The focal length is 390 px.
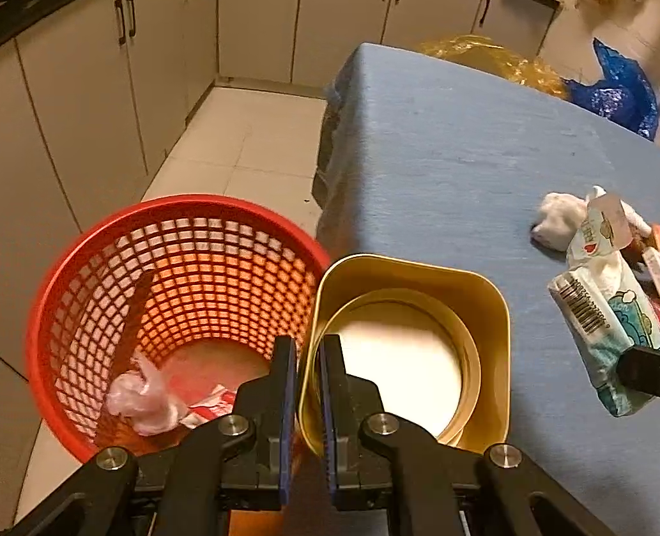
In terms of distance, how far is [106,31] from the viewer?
70.3cm

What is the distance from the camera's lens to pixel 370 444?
0.252 ft

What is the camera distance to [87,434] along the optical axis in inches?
7.40

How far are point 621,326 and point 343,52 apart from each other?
169.4cm

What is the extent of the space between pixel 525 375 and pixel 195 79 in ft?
5.22

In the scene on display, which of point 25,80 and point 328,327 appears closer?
point 328,327

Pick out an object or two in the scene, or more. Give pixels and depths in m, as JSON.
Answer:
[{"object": "gold tin", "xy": [413, 351], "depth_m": 0.130}, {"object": "crumpled pink wad", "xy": [141, 392], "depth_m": 0.267}]

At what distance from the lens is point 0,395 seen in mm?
566

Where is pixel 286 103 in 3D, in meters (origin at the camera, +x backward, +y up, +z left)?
(-1.679, 0.750, 0.194)

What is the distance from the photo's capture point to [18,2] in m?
0.43

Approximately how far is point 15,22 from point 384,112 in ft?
2.09

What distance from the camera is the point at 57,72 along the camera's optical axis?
1.910 feet

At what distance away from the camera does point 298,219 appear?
4.180 ft

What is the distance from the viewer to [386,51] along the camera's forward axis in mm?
517

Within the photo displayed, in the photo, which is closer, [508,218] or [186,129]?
[508,218]

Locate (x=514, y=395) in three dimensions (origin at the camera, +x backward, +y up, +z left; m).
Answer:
(-0.228, -0.084, -0.121)

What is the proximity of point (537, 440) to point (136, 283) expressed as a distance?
32.0cm

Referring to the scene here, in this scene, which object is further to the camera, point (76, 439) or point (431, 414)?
point (76, 439)
